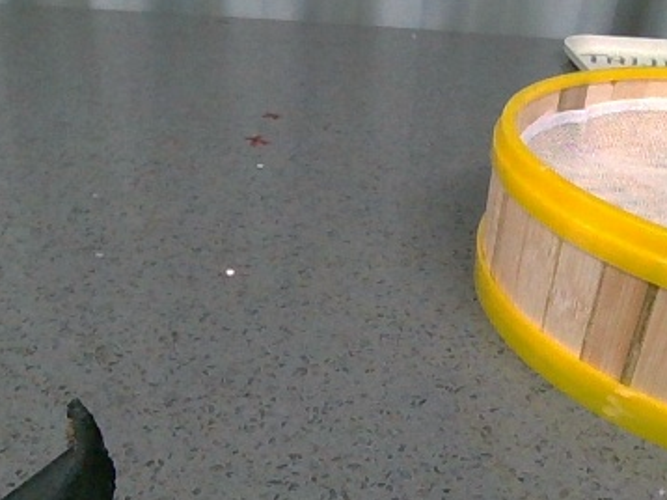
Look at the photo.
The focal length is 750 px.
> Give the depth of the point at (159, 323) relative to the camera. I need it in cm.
Its depth is about 27.8 centimetres.
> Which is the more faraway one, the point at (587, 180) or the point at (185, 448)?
The point at (587, 180) is further away.
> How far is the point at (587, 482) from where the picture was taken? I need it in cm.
Close to 21.2 centimetres.
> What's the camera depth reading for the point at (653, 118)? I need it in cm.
The depth is 37.3 centimetres.
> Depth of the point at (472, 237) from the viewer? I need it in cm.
About 35.0 centimetres.
